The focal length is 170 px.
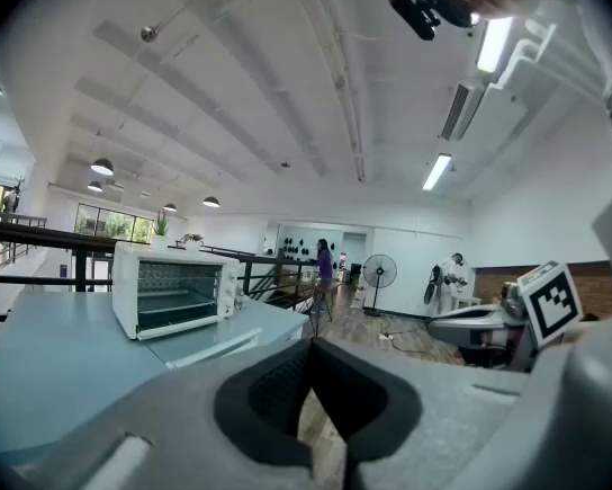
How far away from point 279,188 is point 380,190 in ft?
10.133

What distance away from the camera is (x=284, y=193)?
528.3 cm

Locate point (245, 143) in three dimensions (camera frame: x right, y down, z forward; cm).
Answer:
(-141.2, -238.4, 358.4)

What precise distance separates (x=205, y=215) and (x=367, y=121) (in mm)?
5690

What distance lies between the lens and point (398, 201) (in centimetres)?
409.7

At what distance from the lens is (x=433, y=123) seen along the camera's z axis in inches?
77.93

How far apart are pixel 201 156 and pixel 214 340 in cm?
498.5

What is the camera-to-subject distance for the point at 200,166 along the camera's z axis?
14.708 feet

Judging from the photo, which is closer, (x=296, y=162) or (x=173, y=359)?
(x=173, y=359)

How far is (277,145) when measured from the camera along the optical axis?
377.1 cm

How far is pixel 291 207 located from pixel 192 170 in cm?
339.4

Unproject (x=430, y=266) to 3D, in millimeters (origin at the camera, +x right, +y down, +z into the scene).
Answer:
(3109, 503, 3632)

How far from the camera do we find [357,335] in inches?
95.46

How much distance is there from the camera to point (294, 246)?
6.727 m

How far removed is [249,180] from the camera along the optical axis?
18.016ft

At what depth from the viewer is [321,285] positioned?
244.4 centimetres

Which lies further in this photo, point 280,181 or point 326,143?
point 280,181

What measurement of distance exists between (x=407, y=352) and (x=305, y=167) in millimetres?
4655

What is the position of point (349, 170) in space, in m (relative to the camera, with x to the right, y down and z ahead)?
(1.132, -1.983, 4.248)

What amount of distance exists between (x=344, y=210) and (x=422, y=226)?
6.927 ft

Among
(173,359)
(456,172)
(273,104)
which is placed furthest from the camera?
(456,172)

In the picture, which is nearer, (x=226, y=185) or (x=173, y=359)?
(x=173, y=359)

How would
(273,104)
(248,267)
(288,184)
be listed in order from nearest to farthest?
1. (248,267)
2. (273,104)
3. (288,184)
